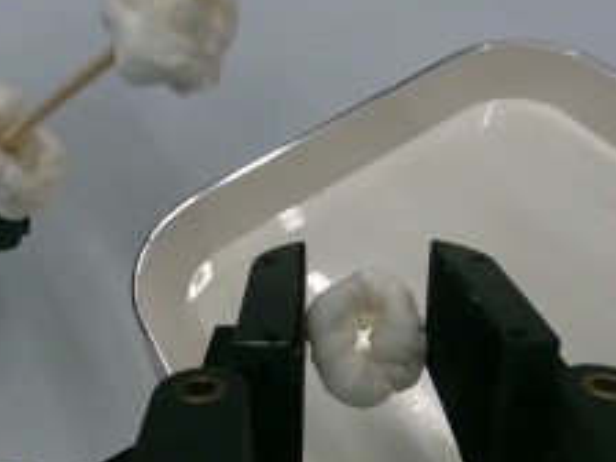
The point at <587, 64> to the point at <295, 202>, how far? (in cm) 9.6
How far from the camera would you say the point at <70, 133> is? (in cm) 23.2
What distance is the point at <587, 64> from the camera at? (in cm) 17.7
